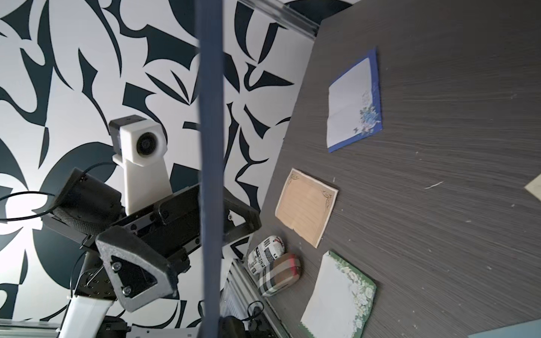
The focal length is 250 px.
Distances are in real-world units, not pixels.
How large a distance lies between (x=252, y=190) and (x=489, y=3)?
0.604 m

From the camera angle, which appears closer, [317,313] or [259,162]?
[317,313]

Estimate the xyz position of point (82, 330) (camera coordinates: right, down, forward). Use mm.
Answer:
(-308, 249, 348)

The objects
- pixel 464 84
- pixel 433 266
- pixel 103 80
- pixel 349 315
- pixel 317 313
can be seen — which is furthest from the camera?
pixel 103 80

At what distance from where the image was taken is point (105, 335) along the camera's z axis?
0.412 m

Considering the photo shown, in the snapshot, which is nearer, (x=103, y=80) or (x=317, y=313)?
(x=317, y=313)

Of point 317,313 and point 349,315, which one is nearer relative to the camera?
point 349,315

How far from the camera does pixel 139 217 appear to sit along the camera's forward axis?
215 mm

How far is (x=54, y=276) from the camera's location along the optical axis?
586 millimetres

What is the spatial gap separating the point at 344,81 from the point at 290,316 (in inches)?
20.00

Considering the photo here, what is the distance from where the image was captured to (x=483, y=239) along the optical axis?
0.350 meters

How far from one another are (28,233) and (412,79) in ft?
2.984

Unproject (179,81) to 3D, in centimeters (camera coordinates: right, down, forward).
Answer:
(-25.1, -22.3, 66.9)

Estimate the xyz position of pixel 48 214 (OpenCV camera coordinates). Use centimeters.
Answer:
(-23.3, 4.4, 22.3)

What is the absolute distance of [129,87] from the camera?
61.0 centimetres

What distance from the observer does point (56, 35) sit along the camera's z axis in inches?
20.43

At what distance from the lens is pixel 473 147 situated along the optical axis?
1.262 feet

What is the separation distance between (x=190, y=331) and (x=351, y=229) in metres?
0.396

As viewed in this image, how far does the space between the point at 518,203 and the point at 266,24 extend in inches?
25.69

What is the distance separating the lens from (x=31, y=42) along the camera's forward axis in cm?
49.7

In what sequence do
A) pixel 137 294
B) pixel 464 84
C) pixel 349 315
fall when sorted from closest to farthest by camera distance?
pixel 137 294
pixel 464 84
pixel 349 315

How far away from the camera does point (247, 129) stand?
78.6 centimetres

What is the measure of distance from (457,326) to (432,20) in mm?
425
